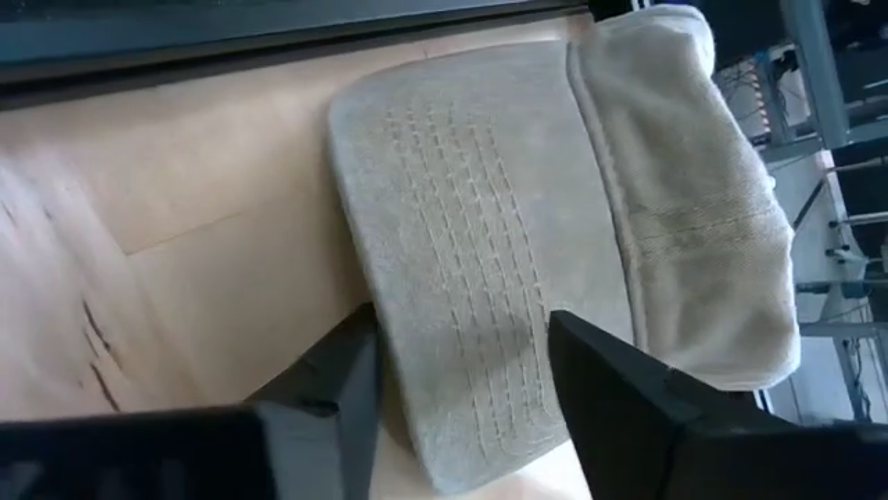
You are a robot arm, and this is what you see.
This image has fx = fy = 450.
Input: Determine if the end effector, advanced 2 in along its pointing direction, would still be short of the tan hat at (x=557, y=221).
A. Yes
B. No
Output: B.
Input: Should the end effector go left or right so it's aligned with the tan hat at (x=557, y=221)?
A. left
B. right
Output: B.
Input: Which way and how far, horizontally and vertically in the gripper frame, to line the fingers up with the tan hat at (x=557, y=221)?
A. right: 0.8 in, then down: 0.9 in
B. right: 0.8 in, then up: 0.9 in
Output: B.
